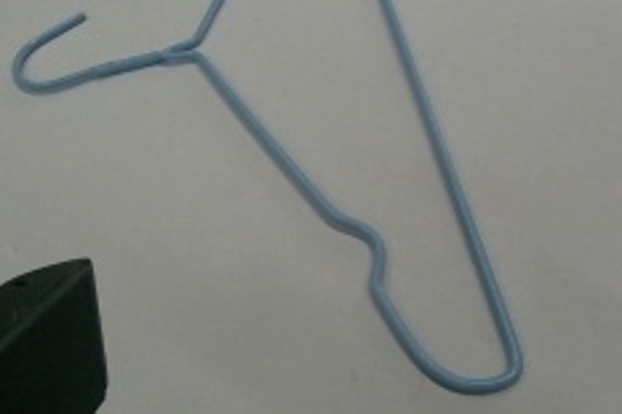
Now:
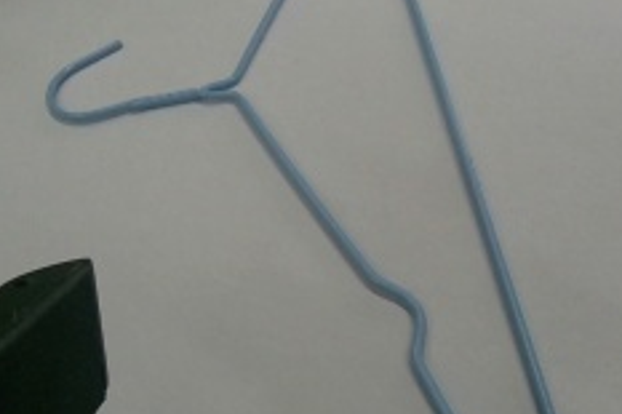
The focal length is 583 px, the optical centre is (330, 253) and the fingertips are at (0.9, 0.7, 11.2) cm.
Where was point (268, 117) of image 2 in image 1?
[230, 75]
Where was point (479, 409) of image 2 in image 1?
[438, 330]
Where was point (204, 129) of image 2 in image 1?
[167, 89]
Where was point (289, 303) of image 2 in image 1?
[252, 244]
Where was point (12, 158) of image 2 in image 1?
out of view
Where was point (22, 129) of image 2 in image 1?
out of view
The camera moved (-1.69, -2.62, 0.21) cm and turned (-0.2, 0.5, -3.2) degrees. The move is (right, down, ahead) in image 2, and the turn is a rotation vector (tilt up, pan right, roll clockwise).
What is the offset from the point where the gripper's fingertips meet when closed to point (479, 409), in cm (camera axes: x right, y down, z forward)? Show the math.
Match in image 1: (438, 330)
Lens distortion: small
Without the rotation = (438, 330) rotated by (0.2, -0.5, 3.2) degrees = (428, 334)
Shift in y = 334 − 409 = -75 px
Pixels from centre = 334 − 253 = 81 px
Depth = (focal length × move down − pixels from centre × move ahead) / shift = (583 × (-2.62) − 81 × 0.21) / (-75) = (-1527.46 − 17.01) / (-75) = -1544.47 / (-75) = 20.6 cm
Right of the camera = (x − centre x) × depth / focal length = (479 − 330) × 20.6 / 583 = 5.3 cm
Down from the camera = (y − centre y) × depth / focal length = (409 − 253) × 20.6 / 583 = 5.5 cm
From the fingertips = (right, down, depth) − fingertips = (5.3, 5.5, 20.6) − (0.9, 0.7, 11.2) = (4.4, 4.8, 9.4) cm
Would closing now pinch that exact spot? no
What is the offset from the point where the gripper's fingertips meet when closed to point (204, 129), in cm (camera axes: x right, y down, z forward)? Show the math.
Match in image 1: (167, 89)
Lens distortion: small
Without the rotation = (167, 89) rotated by (0.2, -0.5, 3.2) degrees = (171, 77)
Shift in y = 77 − 129 = -52 px
Pixels from centre = 77 − 253 = -176 px
Depth = (focal length × move down − pixels from centre × move ahead) / shift = (583 × (-2.62) − (-176) × 0.21) / (-52) = (-1527.46 − (-36.96)) / (-52) = -1490.5 / (-52) = 28.7 cm
Right of the camera = (x − centre x) × depth / focal length = (204 − 330) × 28.7 / 583 = -6.2 cm
Down from the camera = (y − centre y) × depth / focal length = (129 − 253) × 28.7 / 583 = -6.1 cm
From the fingertips = (right, down, depth) − fingertips = (-6.2, -6.1, 28.7) − (0.9, 0.7, 11.2) = (-7.1, -6.8, 17.5) cm
Would closing now pinch that exact spot? no
